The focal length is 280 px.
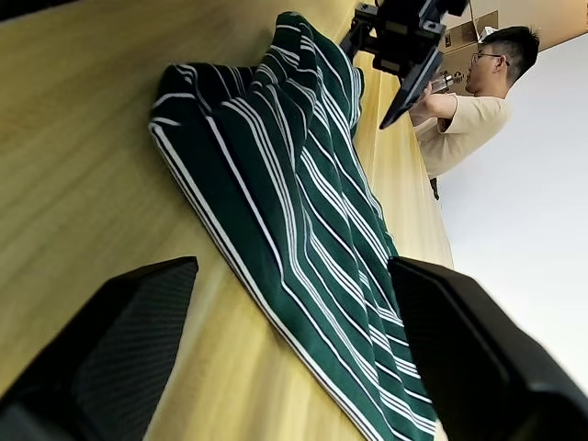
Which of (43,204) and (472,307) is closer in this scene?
(472,307)

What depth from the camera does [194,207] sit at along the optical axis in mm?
134

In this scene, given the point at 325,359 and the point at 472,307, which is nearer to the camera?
the point at 472,307

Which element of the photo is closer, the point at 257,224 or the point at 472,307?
the point at 472,307

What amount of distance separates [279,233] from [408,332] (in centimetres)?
8.1

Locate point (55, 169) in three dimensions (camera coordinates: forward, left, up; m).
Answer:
(0.097, 0.083, 0.024)

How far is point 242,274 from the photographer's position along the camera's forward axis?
147 millimetres

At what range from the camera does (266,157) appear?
0.140 m

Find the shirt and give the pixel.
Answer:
(294, 184)

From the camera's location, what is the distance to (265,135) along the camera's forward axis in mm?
138

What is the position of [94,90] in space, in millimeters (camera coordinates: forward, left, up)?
(115, 83, 61)

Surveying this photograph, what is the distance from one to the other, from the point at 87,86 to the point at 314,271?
150 mm

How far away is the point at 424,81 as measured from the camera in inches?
10.79

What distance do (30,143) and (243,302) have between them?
0.351 feet

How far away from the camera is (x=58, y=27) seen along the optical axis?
0.109 m

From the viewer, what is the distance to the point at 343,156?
26.1cm

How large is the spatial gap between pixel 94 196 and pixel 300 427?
15.7 cm

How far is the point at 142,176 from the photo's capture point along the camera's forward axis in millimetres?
122
